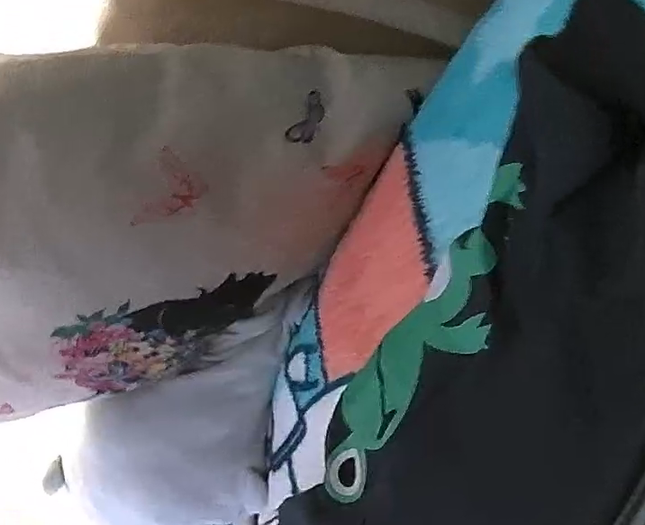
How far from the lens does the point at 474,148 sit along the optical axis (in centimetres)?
22.8

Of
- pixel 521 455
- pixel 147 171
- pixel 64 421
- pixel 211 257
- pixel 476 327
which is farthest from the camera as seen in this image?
pixel 64 421

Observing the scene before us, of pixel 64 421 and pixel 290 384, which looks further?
pixel 64 421

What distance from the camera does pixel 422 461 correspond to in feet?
0.643

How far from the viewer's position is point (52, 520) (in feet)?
1.905

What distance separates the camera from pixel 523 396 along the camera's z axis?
0.151m

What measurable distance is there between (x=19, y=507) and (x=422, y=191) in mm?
600

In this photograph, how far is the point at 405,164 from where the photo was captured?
0.937 feet

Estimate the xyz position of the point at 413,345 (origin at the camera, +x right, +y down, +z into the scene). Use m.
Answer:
(0.037, 0.034, 0.222)

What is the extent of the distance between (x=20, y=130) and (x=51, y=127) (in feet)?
0.050

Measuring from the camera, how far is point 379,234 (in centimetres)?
29.8

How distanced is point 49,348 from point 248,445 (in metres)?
0.203

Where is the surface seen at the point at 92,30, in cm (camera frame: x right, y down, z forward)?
(-12.5, -12.8, 25.8)

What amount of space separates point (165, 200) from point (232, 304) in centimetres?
10.0

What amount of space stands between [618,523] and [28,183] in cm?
26.4

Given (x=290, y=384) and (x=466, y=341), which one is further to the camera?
(x=290, y=384)

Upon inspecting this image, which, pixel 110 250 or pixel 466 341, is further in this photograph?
pixel 110 250

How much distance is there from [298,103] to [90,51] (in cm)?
11.1

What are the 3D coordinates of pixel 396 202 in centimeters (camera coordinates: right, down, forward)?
(3.7, -3.1, 28.6)

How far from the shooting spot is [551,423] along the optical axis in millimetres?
136

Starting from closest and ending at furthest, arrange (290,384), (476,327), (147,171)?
(476,327) → (147,171) → (290,384)

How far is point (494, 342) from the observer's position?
0.171 meters

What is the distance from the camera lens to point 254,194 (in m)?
0.292
